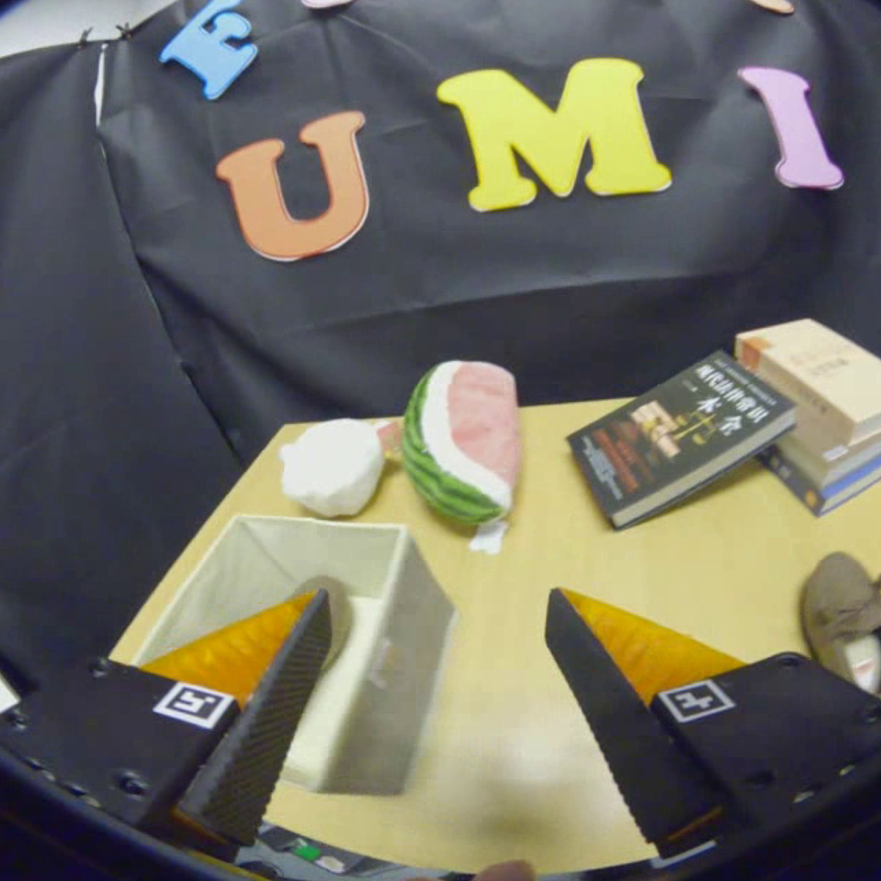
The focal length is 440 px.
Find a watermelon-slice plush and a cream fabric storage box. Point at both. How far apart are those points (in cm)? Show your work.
Watermelon-slice plush: at (459, 424), depth ≈ 51.4 cm
Cream fabric storage box: at (373, 695), depth ≈ 22.9 cm
Offset in the image plane ≈ 20.4 cm
Depth offset = 51.4 - 22.9 = 28.5 cm
Distance = sqrt(offset in the image plane^2 + depth offset^2) = sqrt(20.4^2 + 28.5^2) = 35.0 cm
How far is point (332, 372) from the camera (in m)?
0.902
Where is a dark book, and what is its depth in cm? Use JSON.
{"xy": [660, 448], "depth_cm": 48.4}
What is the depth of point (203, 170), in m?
0.718
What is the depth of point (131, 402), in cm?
82.1
